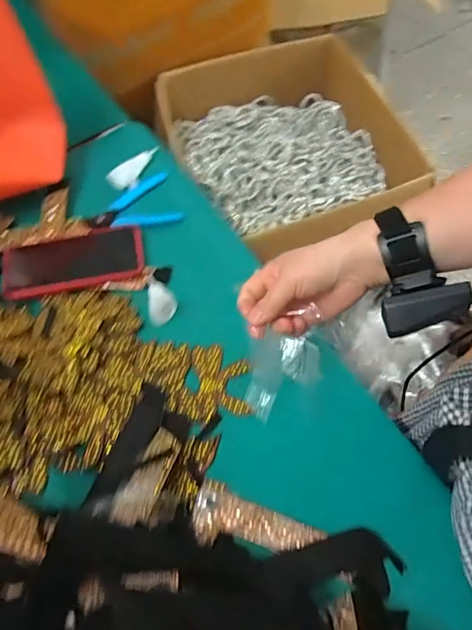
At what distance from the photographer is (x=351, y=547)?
412 millimetres

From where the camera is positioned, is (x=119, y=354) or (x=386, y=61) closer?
(x=119, y=354)

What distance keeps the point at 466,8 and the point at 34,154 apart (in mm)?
1817

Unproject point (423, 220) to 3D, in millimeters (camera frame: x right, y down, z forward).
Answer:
(145, -73, 356)

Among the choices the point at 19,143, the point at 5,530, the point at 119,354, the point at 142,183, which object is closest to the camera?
the point at 5,530

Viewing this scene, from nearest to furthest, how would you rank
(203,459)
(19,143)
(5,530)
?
1. (5,530)
2. (203,459)
3. (19,143)

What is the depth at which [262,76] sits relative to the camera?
92.6cm

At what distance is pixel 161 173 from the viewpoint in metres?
0.638

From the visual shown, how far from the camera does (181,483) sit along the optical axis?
44.8cm

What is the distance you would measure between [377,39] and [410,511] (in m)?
1.175

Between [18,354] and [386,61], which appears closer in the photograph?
[18,354]

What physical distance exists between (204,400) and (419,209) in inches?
11.02

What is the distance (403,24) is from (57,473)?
179.7 cm

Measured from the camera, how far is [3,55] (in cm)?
52.7

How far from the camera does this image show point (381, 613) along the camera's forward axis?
0.385m

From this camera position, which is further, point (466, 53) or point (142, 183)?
point (466, 53)

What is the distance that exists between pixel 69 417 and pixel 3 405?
0.069 metres

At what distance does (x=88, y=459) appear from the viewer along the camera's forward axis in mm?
460

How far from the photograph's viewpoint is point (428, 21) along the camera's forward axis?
1.621 meters

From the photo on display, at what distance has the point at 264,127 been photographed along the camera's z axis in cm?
94.2

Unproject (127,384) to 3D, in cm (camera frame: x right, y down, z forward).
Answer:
(-11.6, 7.5, 49.4)

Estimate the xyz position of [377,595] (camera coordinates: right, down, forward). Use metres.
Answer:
(0.122, 0.241, 0.393)

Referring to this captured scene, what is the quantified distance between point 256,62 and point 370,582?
878mm
